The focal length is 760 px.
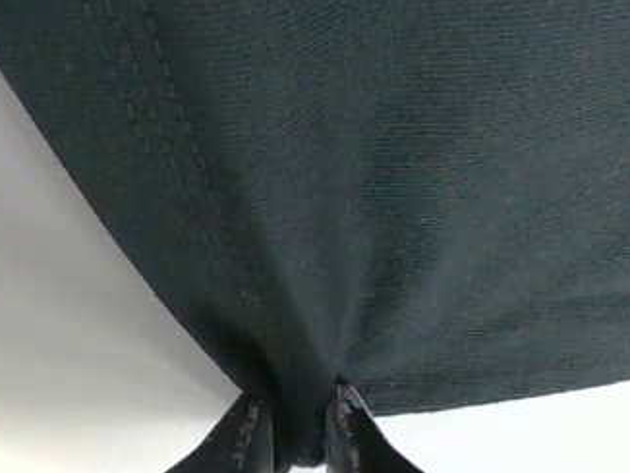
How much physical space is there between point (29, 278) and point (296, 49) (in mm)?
55

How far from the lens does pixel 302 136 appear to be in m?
0.102

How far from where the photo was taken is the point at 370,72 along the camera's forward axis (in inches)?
3.84

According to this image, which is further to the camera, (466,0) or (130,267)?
(130,267)

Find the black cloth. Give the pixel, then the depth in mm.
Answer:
(476, 97), 102 mm

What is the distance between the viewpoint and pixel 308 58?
9.4 centimetres

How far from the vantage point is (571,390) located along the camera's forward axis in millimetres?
154

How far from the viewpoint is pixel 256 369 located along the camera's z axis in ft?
0.436

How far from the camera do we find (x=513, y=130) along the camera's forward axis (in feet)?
0.348

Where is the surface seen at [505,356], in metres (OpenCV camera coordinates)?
(0.036, 0.023, 0.144)

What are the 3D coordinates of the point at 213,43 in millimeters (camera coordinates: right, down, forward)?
(-12, -22, 90)

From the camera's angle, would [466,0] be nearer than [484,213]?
Yes

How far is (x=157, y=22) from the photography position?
88 millimetres

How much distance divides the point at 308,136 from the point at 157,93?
2.1 cm

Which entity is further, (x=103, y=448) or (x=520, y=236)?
(x=103, y=448)

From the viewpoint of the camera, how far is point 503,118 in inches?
4.12

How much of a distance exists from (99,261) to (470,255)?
0.190 feet
